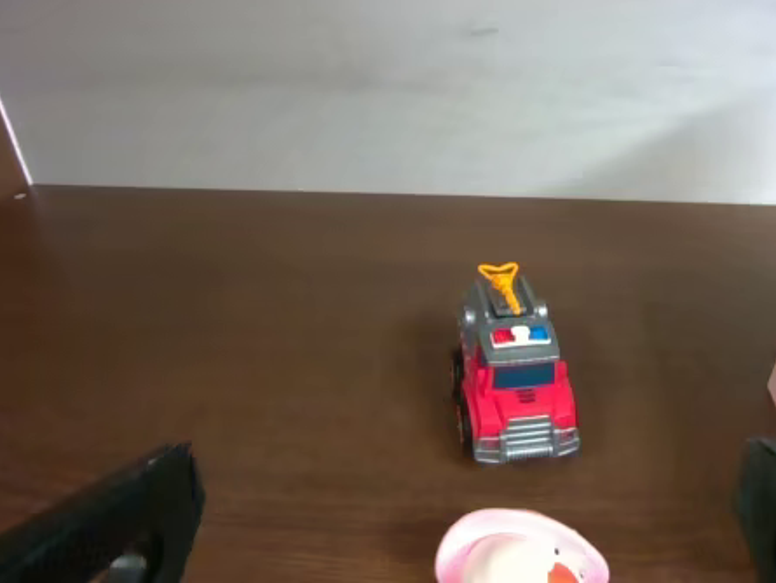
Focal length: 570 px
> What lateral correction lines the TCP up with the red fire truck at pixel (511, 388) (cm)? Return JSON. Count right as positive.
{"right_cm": 2.1}
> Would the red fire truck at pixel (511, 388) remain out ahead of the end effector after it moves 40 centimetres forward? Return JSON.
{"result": false}
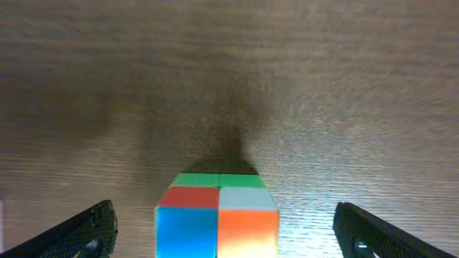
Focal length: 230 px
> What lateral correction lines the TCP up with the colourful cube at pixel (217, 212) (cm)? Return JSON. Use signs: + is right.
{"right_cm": -0.4}
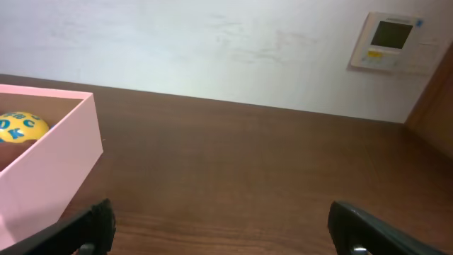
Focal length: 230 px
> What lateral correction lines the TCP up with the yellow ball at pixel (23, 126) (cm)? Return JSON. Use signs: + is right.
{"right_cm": -25.7}
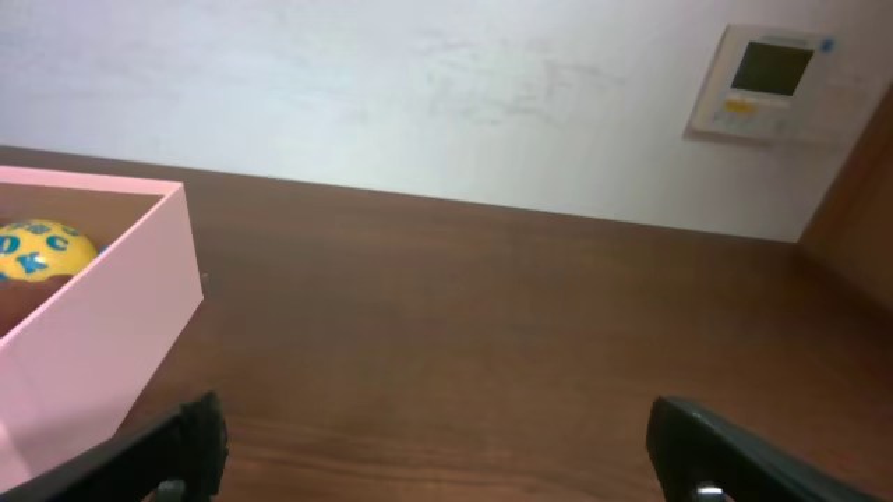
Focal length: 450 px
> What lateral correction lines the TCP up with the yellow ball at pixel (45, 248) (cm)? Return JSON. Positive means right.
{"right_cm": -25.7}
